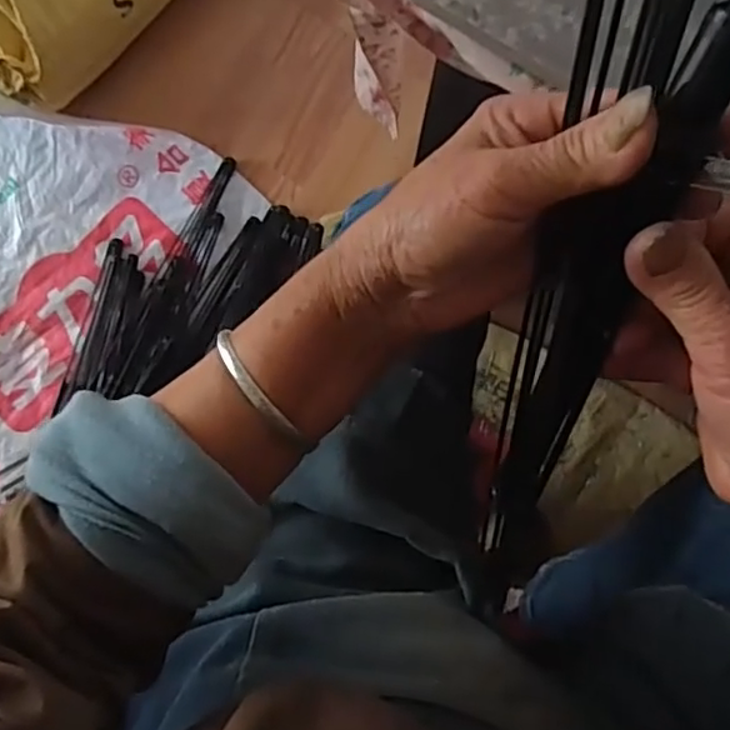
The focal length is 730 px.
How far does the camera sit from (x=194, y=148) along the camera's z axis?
113.9 centimetres

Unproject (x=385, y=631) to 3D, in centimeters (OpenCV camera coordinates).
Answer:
(1.1, 14.4, 40.2)

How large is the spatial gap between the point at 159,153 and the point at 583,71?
100.6cm

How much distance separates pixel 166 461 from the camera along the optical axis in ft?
0.86

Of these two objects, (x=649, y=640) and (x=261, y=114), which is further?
(x=261, y=114)

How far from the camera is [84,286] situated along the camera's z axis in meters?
1.11

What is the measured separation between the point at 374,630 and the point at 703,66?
1.020ft

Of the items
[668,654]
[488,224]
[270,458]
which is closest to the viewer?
[488,224]

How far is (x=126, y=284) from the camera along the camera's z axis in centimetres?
110.2

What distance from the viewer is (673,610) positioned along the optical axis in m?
0.50

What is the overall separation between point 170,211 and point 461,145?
93.4cm

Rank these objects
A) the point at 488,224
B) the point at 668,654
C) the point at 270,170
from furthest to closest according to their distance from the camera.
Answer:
the point at 270,170, the point at 668,654, the point at 488,224

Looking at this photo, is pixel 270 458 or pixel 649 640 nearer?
pixel 270 458

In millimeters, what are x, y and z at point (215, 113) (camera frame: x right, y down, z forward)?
(-239, -403, 1154)

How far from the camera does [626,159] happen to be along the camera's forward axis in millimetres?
231

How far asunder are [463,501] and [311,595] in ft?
0.36

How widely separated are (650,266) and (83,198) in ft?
3.48

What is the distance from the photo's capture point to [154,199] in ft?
3.69

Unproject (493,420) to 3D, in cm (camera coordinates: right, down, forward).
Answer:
(18.5, 7.9, 107.1)

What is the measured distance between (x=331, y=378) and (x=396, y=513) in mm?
191

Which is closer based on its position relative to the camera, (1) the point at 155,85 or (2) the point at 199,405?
(2) the point at 199,405

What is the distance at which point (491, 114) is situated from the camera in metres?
0.27

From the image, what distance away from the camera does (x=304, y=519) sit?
1.487 ft
